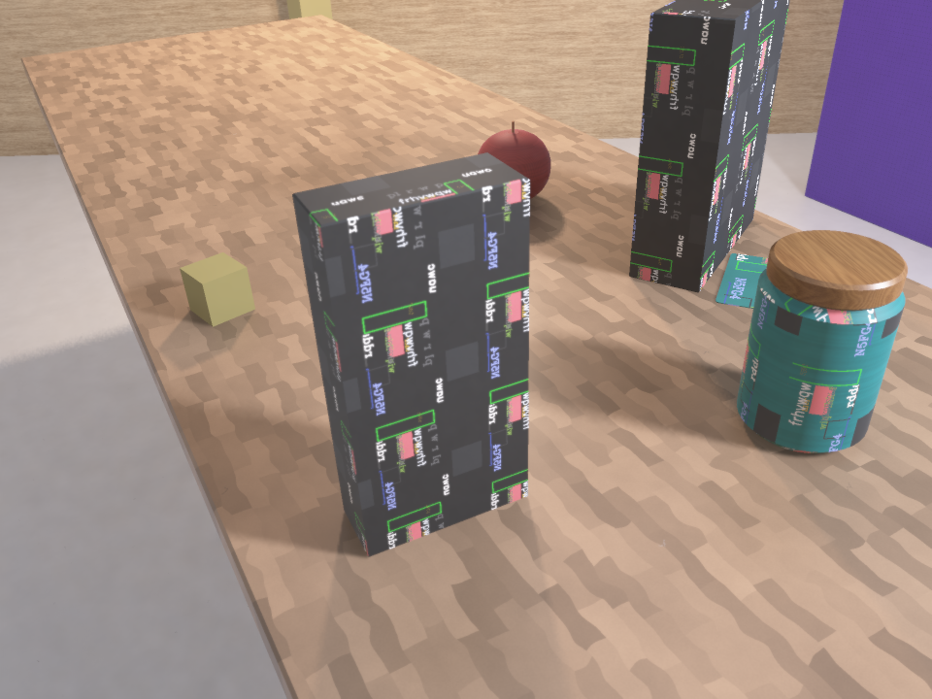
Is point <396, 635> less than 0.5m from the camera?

Yes.

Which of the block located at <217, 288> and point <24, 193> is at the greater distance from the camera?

Point <24, 193>.

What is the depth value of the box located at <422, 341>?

Roughly 0.364m.

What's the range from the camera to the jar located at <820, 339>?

Roughly 0.424m.

